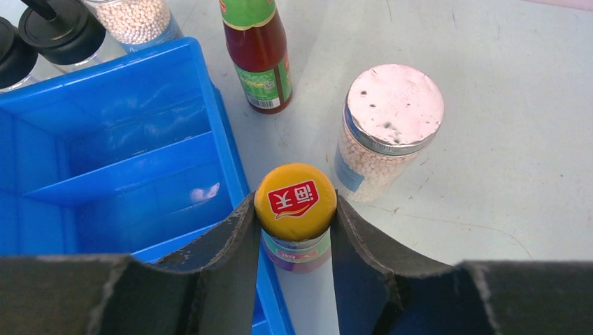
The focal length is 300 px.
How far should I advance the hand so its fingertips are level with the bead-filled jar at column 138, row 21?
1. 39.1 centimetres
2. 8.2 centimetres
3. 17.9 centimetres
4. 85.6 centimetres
3. 17.9 centimetres
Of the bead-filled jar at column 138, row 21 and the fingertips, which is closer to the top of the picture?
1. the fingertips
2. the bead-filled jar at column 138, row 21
2. the bead-filled jar at column 138, row 21
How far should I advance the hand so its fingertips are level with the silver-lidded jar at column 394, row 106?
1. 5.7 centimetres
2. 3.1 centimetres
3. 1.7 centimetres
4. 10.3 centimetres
1. 5.7 centimetres
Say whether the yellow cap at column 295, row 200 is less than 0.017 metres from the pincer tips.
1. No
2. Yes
1. No
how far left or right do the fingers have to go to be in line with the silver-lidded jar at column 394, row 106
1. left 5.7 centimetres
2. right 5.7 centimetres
2. right 5.7 centimetres
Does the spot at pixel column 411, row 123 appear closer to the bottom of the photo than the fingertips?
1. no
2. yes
1. no
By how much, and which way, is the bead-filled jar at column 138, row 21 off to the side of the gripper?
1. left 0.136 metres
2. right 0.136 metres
1. left 0.136 metres
